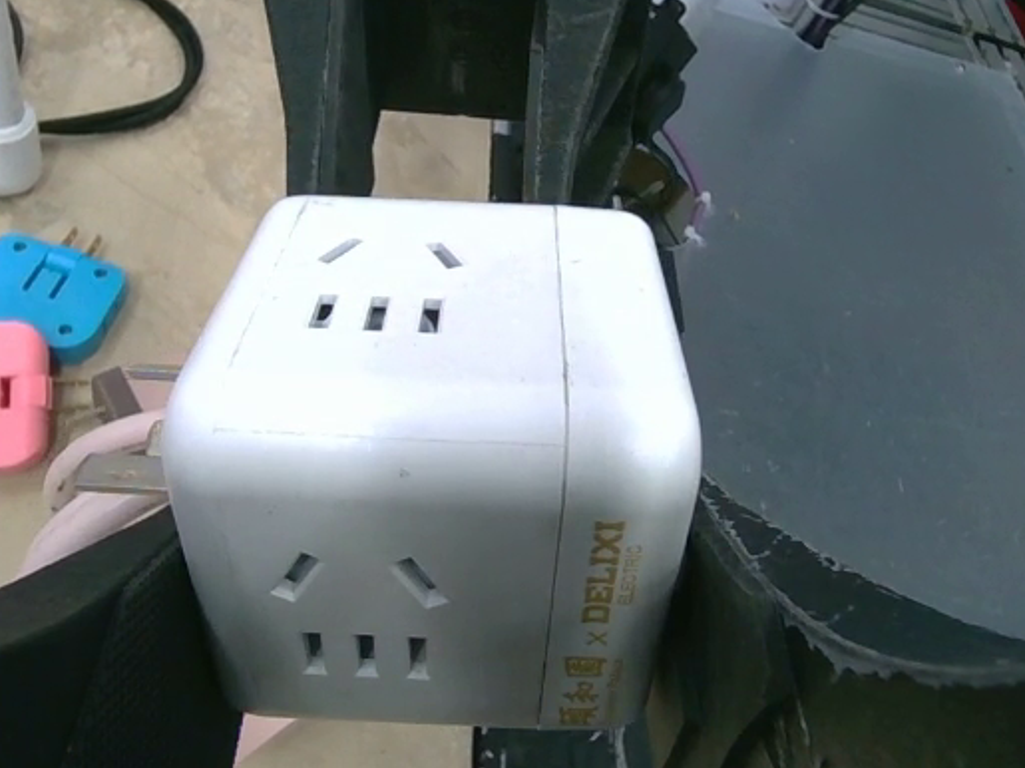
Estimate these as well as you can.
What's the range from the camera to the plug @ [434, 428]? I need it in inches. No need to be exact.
3
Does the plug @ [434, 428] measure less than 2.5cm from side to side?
No.
